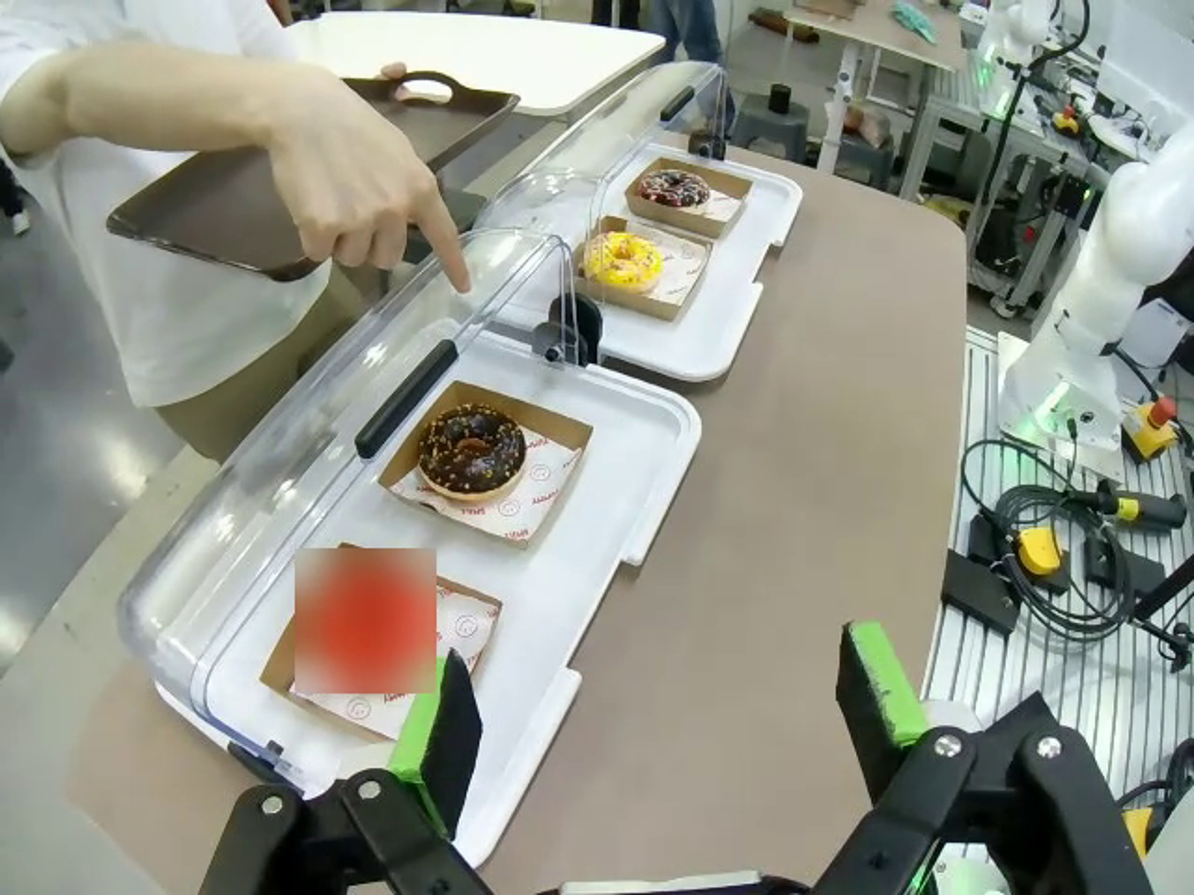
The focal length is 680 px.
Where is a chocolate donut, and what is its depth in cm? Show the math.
Location: (471, 450)
Edges: (418, 449), (527, 449)
Span in pixels = 527 - 418 = 109 px
Actual span ≈ 9.3 cm
Depth = focal length × actual span / span in pixels = 680 × 9.3 / 109 = 58.0 cm
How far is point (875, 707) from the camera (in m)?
0.109
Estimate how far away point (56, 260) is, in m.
2.331
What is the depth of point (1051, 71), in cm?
211.8
